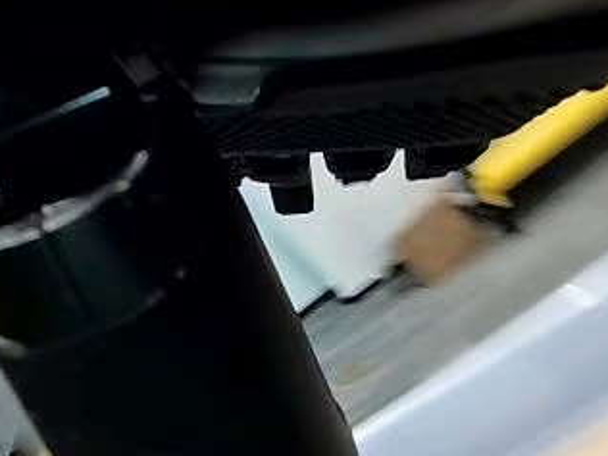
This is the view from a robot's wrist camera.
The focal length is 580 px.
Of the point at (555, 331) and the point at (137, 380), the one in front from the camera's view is the point at (137, 380).
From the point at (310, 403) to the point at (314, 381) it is 0.3 cm.
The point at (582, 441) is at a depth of 34.3 cm.
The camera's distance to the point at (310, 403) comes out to 6.4 cm.
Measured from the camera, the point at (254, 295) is 6.0 cm away.
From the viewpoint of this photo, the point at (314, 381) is 6.6 cm away.
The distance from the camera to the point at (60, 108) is 5.3 cm.
